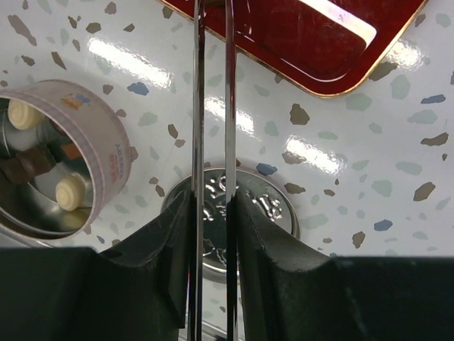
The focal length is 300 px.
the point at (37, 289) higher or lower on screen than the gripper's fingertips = lower
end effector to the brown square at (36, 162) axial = 98 mm
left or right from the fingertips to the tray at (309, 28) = right
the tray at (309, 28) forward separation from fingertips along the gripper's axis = 135 mm
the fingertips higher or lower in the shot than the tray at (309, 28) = lower
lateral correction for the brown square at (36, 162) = left 170 mm
